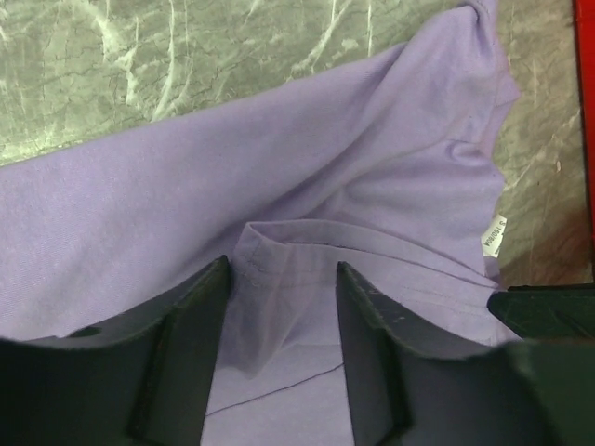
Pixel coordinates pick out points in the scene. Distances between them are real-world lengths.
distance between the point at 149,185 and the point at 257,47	8 centimeters
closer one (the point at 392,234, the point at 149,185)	the point at 149,185
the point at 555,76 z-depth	24 centimeters
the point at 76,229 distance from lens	15 centimeters
